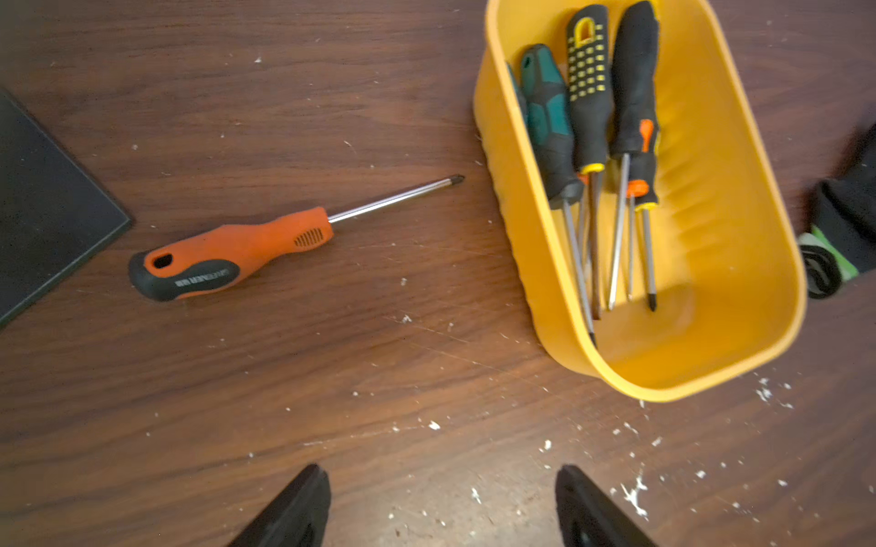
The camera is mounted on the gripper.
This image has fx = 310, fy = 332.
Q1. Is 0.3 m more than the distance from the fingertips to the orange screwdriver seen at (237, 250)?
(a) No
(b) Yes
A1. b

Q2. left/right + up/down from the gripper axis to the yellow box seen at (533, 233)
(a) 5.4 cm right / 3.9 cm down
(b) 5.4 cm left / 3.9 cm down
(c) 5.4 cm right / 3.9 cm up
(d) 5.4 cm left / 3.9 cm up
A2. c

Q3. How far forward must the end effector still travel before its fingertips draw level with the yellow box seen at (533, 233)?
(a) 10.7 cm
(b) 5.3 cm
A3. a

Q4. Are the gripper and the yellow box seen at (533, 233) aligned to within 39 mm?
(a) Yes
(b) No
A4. b

